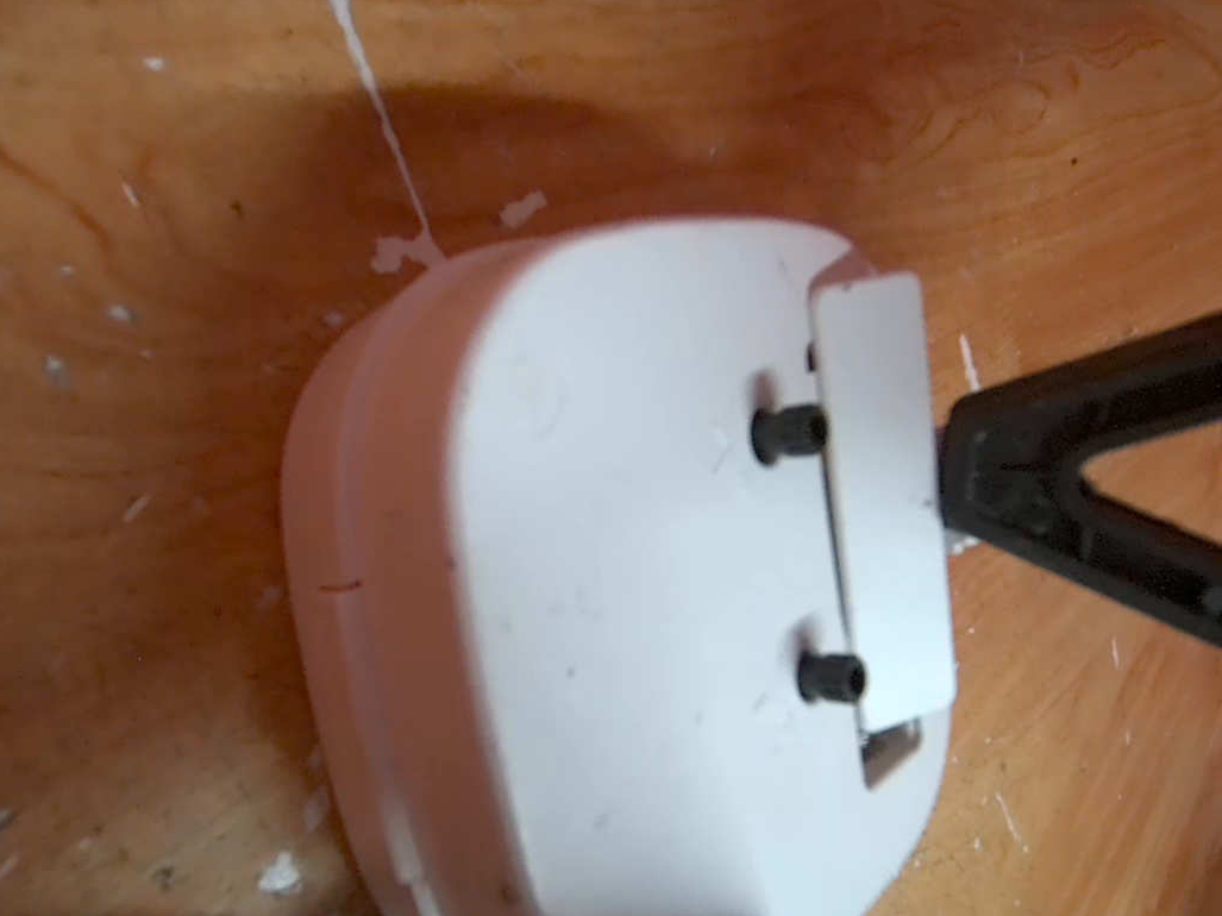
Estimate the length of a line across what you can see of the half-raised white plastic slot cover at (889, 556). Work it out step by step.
Actual span ≈ 5.7 cm
Endpoints: (862, 276), (905, 722)
Span in pixels = √((905 - 862)² + (722 - 276)²) = 448 px
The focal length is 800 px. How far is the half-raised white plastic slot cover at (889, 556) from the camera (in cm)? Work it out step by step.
Distance = focal length · actual span / span in pixels = 800 · 5.7 / 448 = 10.2 cm
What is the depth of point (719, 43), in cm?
15.2
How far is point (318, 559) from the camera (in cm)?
9.1
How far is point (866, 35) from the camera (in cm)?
18.6
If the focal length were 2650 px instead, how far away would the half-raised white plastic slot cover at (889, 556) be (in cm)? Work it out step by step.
Distance = focal length · actual span / span in pixels = 2650 · 5.7 / 448 = 33.7 cm
